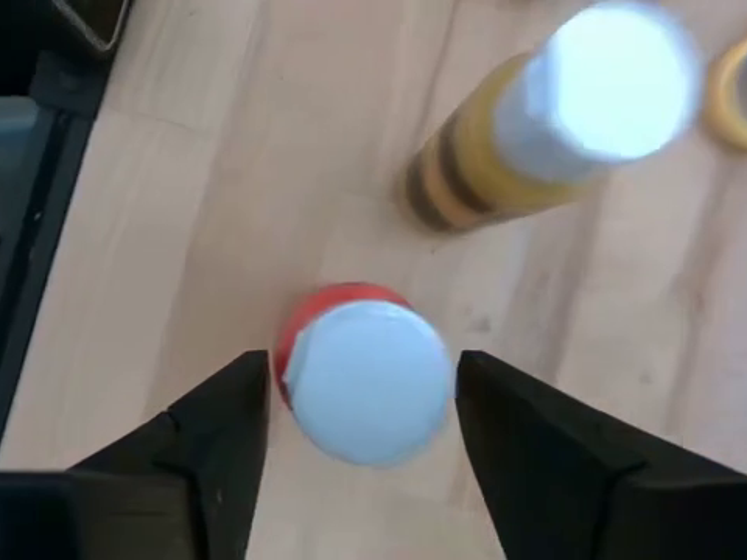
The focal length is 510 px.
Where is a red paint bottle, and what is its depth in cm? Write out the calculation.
Pixel: (364, 381)
Edge pixels: (304, 432), (421, 316)
Apparent size = √((421 - 304)² + (432 - 316)²) = 165 px
True size ≈ 2.5 cm
Distance from the camera = focal length · true size / apparent size = 510 · 2.5 / 165 = 7.7 cm
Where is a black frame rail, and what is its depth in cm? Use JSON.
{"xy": [14, 296], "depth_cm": 16.2}
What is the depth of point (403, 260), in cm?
16.9
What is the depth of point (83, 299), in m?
0.164
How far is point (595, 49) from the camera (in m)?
0.072
